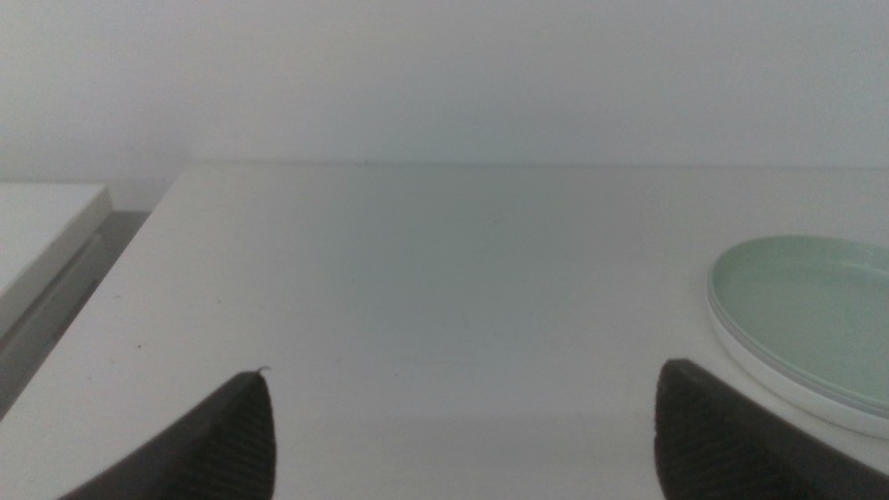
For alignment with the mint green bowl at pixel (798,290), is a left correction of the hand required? no
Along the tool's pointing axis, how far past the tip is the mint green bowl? 293 millimeters
